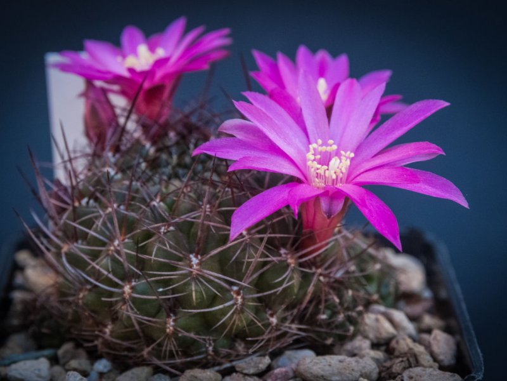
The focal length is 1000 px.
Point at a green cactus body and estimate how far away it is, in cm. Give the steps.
Position in the image: (191, 265)
Endpoints: (52, 229), (359, 310)
Apparent size = sqrt((359 - 52)^2 + (310 - 229)^2) = 318 px
Physical size: about 5.1 cm
Distance = focal length * physical size / apparent size = 1000 * 5.1 / 318 = 16.0 cm
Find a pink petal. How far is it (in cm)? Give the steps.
Position in the image: (399, 157)
Endpoints: (350, 169), (438, 147)
Apparent size = sqrt((438 - 350)^2 + (169 - 147)^2) = 91 px
Physical size: about 1.4 cm
Distance = focal length * physical size / apparent size = 1000 * 1.4 / 91 = 15.4 cm
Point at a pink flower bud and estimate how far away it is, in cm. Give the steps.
Position in the image: (99, 117)
Endpoints: (90, 80), (103, 151)
Apparent size = sqrt((103 - 90)^2 + (151 - 80)^2) = 72 px
Physical size: about 1.4 cm
Distance = focal length * physical size / apparent size = 1000 * 1.4 / 72 = 19.4 cm
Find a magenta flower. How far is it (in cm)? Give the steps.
Position in the image: (328, 157)
Endpoints: (195, 151), (459, 191)
Apparent size = sqrt((459 - 195)^2 + (191 - 151)^2) = 267 px
Physical size: about 4.0 cm
Distance = focal length * physical size / apparent size = 1000 * 4.0 / 267 = 15.0 cm
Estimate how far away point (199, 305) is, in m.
0.16
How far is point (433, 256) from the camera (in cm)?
21.2
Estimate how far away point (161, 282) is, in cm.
15.7
